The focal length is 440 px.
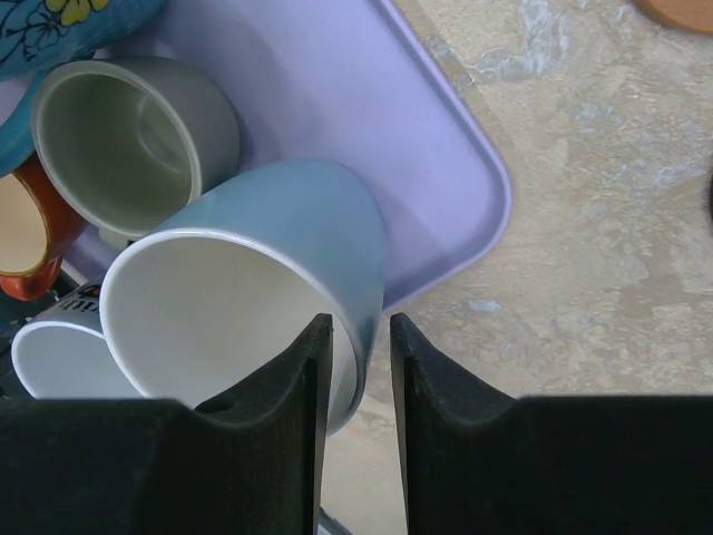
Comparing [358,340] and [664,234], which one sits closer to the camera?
[358,340]

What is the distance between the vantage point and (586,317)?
223 mm

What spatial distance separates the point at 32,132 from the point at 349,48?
0.122 metres

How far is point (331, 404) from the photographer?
0.146 meters

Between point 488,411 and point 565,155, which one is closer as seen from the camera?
point 488,411

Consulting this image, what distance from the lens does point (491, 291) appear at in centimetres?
22.5

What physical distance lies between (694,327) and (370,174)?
0.177 metres

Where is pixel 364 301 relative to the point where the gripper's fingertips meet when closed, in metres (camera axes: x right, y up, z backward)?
(0.001, 0.007, 0.014)

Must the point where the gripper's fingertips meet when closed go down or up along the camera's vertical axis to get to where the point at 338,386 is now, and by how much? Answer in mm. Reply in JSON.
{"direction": "down", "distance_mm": 22}

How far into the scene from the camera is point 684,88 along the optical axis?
0.165 metres

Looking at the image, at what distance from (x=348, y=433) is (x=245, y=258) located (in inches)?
6.57

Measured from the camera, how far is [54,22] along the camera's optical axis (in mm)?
114

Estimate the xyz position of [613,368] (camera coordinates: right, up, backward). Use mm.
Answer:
(136, -52, -236)

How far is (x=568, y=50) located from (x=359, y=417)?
0.773 feet

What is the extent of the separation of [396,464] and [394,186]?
0.207 m

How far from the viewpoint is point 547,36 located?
164 millimetres

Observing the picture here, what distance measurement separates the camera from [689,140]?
0.173 metres

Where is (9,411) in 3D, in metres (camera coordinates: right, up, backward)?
(-0.028, -0.011, -0.034)

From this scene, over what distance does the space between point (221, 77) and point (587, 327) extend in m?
0.215

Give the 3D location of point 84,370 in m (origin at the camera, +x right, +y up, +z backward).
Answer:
(-0.131, -0.046, -0.203)

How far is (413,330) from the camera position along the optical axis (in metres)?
0.123

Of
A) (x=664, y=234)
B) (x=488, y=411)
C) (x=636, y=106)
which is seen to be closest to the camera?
(x=488, y=411)

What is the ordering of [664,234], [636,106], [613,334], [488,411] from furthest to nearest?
[613,334] → [664,234] → [636,106] → [488,411]

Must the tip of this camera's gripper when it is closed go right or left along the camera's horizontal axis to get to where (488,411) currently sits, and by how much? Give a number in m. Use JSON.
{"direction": "right", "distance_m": 0.021}

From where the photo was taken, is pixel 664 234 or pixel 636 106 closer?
pixel 636 106

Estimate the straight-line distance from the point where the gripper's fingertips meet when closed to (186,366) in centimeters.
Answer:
6.9

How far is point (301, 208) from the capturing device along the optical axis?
137 millimetres
